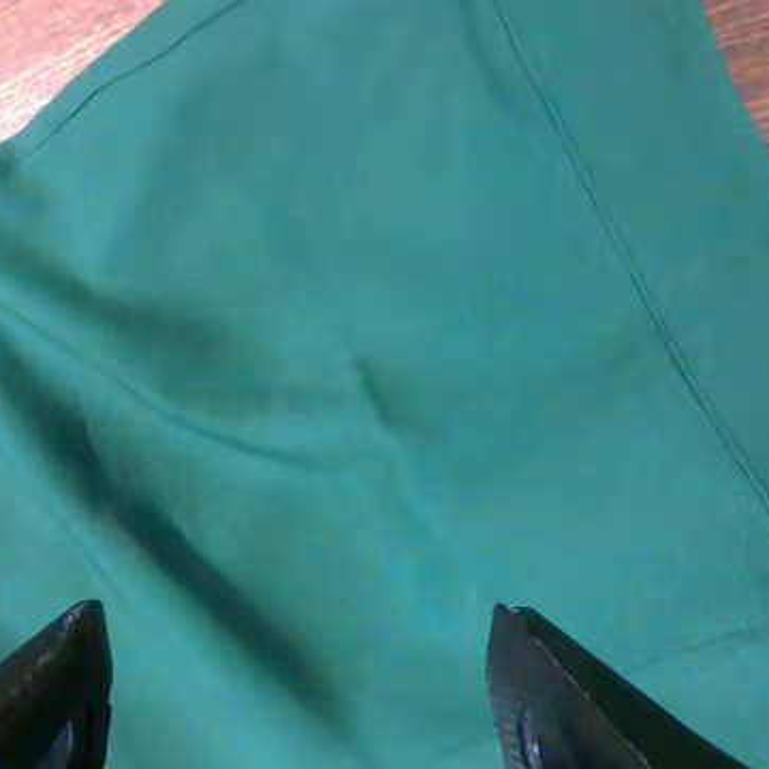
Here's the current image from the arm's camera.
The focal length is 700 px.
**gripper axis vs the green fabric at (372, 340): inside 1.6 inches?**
Yes

